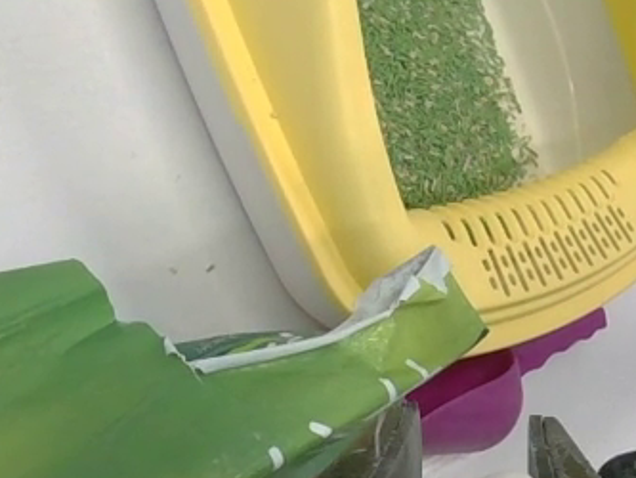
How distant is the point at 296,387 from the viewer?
22.3 cm

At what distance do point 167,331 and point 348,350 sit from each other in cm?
18.1

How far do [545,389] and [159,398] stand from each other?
0.350 m

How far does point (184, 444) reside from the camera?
20.0 centimetres

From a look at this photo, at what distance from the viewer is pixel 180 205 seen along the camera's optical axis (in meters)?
0.427

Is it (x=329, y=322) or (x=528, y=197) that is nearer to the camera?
(x=329, y=322)

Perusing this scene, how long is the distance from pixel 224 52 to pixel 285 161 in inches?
1.95

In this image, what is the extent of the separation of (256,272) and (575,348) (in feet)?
0.746

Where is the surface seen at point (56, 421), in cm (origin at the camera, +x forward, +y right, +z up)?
(21.0, -6.0, -4.4)

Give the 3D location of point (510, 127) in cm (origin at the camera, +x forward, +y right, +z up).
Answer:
(55.2, 12.9, 7.5)

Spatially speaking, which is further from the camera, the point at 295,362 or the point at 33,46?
the point at 33,46

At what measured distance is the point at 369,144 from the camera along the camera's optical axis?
13.97 inches

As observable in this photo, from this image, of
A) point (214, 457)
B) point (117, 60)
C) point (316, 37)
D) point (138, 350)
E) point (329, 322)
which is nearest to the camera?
point (214, 457)

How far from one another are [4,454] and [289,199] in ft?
0.593

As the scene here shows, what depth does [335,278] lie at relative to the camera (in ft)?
1.180

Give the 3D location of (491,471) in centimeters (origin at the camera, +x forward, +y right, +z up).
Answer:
(10.5, 2.3, -3.0)

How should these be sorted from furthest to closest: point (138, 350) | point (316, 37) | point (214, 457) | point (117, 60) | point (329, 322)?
point (117, 60) > point (329, 322) > point (316, 37) > point (138, 350) > point (214, 457)

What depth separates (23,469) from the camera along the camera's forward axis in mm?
196

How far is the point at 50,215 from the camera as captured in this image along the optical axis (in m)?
0.398

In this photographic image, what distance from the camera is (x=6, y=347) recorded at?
0.745 feet

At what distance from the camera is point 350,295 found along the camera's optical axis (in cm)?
35.9

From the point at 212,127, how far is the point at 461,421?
7.39 inches

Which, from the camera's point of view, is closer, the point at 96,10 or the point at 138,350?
the point at 138,350
